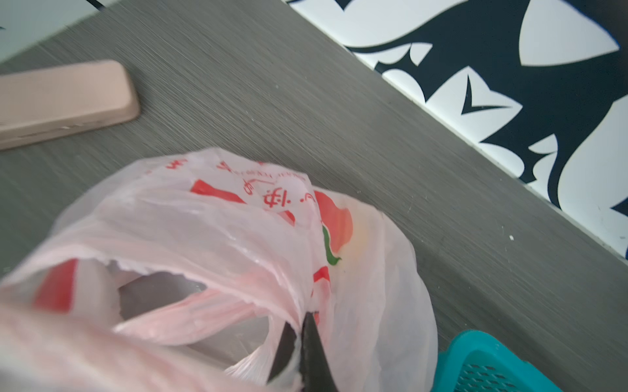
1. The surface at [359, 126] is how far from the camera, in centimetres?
36.5 cm
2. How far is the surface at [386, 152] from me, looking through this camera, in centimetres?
35.8 cm
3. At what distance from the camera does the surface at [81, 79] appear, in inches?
10.4 in
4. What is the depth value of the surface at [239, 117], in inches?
12.8 in
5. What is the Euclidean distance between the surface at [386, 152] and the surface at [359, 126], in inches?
2.4 in
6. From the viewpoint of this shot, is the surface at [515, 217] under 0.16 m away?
No
